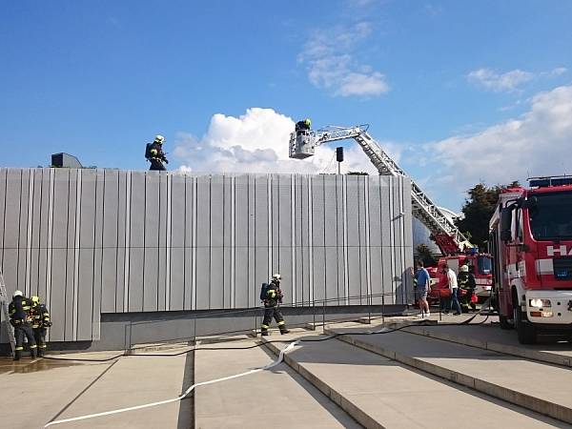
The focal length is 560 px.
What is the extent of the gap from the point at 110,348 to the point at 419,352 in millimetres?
11245

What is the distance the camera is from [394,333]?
13.2 metres

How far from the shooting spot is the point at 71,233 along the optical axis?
57.9ft

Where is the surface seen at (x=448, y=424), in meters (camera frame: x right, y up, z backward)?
(1.49, -1.93, -5.05)

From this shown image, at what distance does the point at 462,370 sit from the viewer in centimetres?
736

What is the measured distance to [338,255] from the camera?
18.8 m

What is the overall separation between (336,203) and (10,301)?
409 inches

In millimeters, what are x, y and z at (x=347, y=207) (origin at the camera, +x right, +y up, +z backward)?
(2097, 243, -18955)

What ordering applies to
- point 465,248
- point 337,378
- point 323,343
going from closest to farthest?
1. point 337,378
2. point 323,343
3. point 465,248

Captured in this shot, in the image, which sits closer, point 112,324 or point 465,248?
point 112,324

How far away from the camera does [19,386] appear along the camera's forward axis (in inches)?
433

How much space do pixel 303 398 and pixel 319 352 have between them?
12.3 ft

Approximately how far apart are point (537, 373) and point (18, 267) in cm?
1520

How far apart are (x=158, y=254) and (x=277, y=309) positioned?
14.7ft

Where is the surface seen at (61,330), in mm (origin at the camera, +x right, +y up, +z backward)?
(-6706, -3471, -17214)

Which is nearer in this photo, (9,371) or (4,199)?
(9,371)

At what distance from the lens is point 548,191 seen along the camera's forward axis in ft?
30.2

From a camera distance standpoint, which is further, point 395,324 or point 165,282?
point 165,282

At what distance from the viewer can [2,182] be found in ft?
57.4

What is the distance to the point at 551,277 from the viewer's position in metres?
8.71

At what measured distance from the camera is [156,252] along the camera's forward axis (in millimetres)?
17932

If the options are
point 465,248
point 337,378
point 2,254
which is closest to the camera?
point 337,378

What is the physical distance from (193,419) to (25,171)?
13.2 metres
